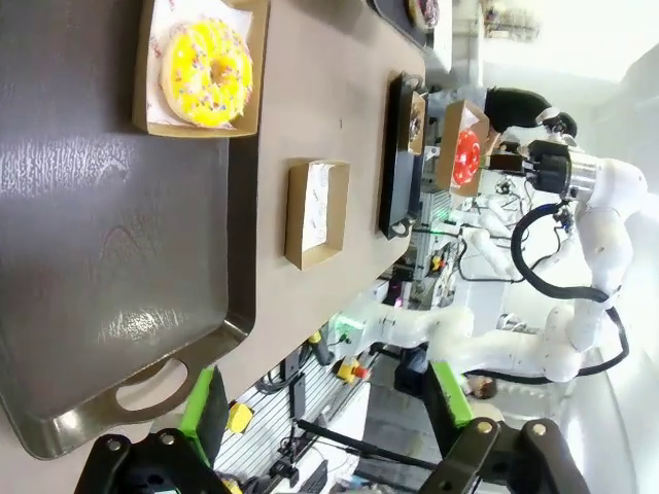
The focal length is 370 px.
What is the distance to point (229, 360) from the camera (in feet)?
1.392

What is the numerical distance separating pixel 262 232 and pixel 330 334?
2.178 feet

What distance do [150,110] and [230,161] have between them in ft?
0.407

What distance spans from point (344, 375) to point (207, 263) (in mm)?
928

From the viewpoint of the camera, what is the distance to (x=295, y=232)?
48.2cm

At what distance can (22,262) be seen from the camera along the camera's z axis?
187mm

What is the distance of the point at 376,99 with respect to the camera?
2.258 ft

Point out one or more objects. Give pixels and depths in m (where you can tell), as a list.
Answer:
- yellow donut (209,71): 0.261 m
- empty paper-lined box (314,211)

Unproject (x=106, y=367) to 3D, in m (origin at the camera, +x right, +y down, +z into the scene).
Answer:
(-0.186, 0.097, 0.263)

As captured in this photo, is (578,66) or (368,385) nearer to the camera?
(368,385)

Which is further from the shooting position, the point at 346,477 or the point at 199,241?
the point at 346,477

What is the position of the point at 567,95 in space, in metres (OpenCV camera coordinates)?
(3.003, -1.974, 3.720)

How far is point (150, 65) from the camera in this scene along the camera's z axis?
0.230m

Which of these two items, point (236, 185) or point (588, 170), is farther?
point (588, 170)

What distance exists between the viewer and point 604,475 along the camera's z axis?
1894 mm

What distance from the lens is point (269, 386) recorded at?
80.6 cm

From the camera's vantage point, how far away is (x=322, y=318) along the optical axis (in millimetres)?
650

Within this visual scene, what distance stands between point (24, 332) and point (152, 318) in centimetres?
12.6
